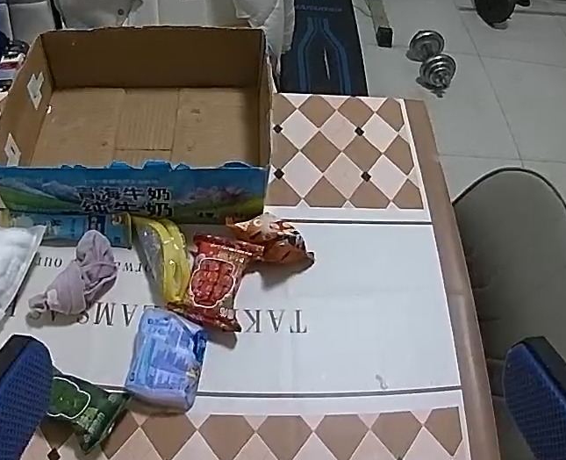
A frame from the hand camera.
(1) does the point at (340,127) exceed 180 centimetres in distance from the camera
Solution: No.
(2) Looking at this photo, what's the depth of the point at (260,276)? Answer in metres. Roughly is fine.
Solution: ~0.61 metres.
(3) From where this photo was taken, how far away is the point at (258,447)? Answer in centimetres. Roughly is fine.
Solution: ~50 centimetres.
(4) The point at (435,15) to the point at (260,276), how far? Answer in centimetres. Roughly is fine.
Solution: ~195 centimetres.
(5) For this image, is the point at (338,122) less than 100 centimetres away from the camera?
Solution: Yes.
